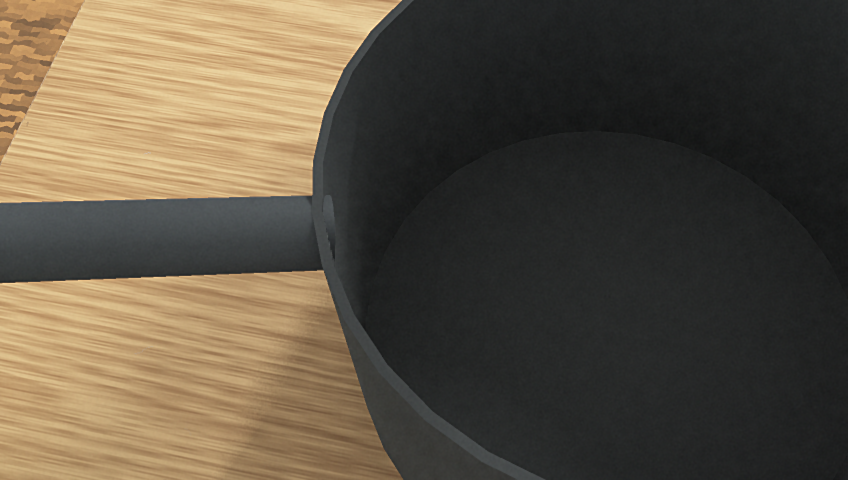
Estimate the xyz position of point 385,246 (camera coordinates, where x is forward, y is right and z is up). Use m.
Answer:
(0.387, -0.016, -0.003)

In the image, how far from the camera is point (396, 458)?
327 millimetres

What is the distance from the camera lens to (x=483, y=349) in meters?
0.366

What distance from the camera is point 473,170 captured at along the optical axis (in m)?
0.407

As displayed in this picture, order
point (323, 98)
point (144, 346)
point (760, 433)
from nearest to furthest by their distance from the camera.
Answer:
point (760, 433)
point (144, 346)
point (323, 98)

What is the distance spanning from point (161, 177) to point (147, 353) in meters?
0.083

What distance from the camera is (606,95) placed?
1.295 ft

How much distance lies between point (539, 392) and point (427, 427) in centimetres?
12.3

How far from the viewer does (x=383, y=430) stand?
316mm

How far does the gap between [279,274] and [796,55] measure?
21.3cm

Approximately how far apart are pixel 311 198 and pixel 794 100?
191mm

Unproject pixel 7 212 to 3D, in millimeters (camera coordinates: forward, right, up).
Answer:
(255, -111, 7)

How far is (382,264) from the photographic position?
38.6 cm

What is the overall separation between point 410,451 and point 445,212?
0.437 feet

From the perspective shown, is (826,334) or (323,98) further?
(323,98)

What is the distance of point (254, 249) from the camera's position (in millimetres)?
265

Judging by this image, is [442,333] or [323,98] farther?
[323,98]

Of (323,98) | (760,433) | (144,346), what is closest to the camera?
(760,433)

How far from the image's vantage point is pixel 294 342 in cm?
37.5

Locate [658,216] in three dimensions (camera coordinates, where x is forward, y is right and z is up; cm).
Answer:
(39.3, 9.6, 1.0)

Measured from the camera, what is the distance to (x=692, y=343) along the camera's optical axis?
365 mm

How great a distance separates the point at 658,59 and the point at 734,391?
130 millimetres
